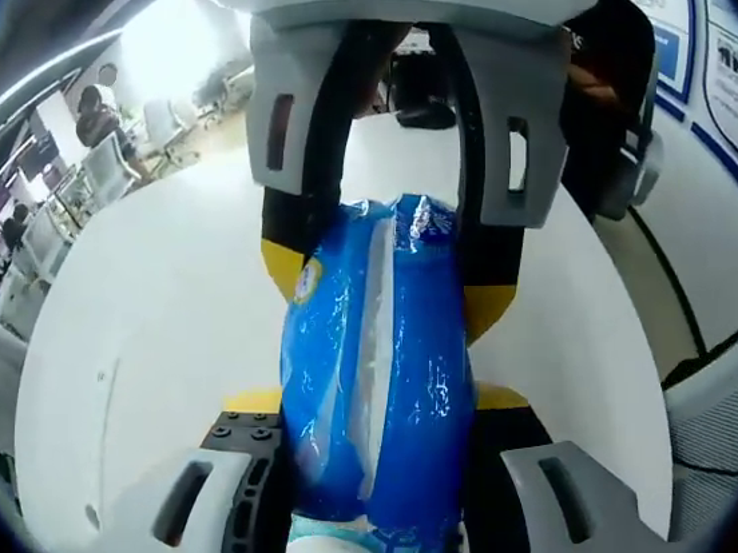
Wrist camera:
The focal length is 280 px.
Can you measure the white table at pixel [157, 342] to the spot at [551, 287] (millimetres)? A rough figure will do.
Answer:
about 397 millimeters
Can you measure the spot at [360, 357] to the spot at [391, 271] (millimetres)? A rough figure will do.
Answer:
about 31 millimeters
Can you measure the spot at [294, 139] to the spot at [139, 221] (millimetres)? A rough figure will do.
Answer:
about 559 millimeters
